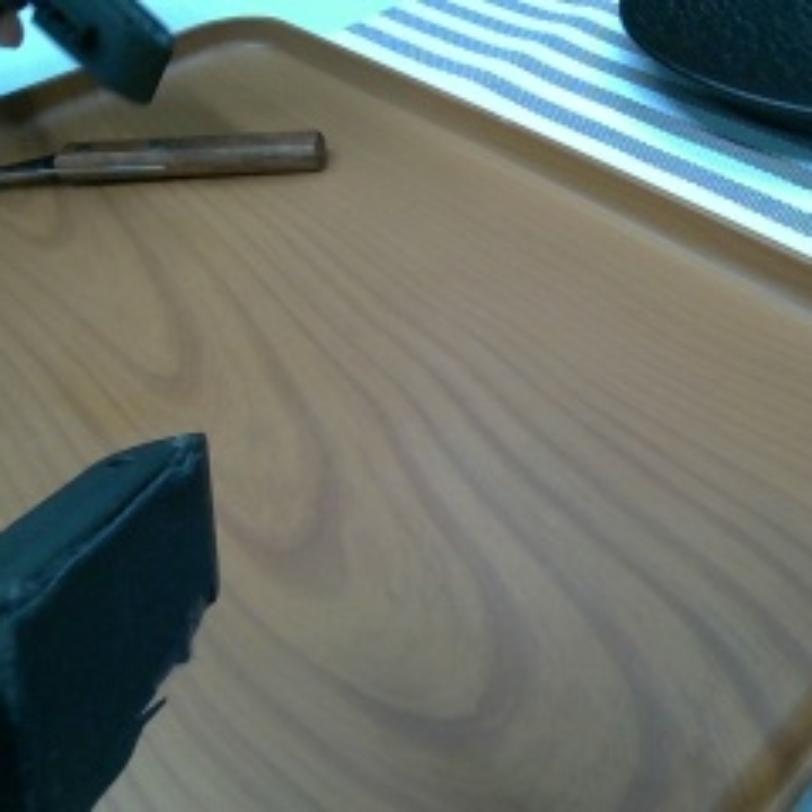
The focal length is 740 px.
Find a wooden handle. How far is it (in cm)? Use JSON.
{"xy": [252, 153], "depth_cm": 26.9}
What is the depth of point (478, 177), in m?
0.258
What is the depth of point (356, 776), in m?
0.130
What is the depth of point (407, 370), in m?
0.197
